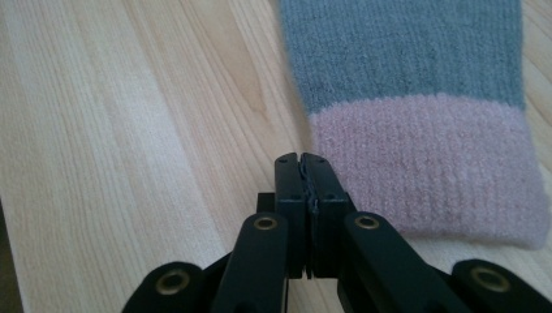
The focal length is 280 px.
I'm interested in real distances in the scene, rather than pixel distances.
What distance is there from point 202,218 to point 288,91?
0.07 metres

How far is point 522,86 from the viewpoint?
0.12 meters

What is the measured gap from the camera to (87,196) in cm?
12.2

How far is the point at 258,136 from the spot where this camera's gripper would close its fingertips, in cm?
2.6

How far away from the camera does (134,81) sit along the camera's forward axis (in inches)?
5.38

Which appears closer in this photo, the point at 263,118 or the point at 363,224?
the point at 363,224

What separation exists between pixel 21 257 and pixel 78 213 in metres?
0.03

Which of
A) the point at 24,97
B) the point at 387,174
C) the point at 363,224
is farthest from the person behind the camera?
the point at 24,97

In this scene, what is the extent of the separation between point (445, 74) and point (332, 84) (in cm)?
5.0

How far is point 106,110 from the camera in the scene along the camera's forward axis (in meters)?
0.13

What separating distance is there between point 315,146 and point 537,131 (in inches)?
3.71

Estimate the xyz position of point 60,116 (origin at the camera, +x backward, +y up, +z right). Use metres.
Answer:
(-0.134, 0.019, -0.103)

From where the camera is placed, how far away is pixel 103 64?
0.461ft

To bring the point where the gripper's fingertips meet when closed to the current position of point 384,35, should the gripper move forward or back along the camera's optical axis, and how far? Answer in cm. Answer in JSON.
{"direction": "forward", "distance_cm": 2.0}

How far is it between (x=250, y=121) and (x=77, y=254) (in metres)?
0.09

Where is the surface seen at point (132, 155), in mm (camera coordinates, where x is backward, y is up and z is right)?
(-126, 0, -64)

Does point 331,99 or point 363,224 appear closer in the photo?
point 363,224

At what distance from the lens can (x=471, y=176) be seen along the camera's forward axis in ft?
0.36

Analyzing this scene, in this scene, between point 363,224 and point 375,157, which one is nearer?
point 363,224

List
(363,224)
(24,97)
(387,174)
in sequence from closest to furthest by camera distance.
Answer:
(363,224) → (387,174) → (24,97)

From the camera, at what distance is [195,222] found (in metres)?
0.12

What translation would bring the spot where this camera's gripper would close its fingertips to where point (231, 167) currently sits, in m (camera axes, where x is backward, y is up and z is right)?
(-0.010, 0.002, -0.028)

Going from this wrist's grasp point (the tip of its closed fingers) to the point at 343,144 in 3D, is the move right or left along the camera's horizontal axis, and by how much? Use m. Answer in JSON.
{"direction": "right", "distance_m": 0.019}

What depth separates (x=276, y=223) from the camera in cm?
6.9

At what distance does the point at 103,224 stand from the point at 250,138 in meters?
0.07

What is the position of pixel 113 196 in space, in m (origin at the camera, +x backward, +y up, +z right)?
(-0.122, -0.017, -0.070)

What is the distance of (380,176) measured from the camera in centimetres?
10.7
